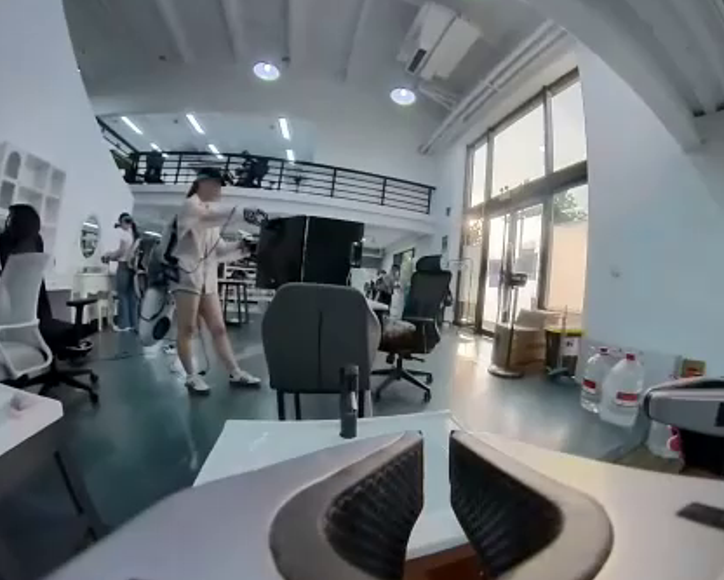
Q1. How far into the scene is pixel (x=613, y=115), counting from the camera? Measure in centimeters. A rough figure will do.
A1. approx. 177 cm

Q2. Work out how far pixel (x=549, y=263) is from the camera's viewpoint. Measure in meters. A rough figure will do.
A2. approx. 3.05 m

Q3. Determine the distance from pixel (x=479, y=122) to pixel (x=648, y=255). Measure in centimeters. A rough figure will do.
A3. approx. 444 cm

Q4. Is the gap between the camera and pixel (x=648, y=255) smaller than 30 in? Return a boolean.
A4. false

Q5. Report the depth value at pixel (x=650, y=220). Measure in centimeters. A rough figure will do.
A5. approx. 149 cm

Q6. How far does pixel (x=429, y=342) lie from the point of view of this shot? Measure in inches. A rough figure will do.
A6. approx. 77 in

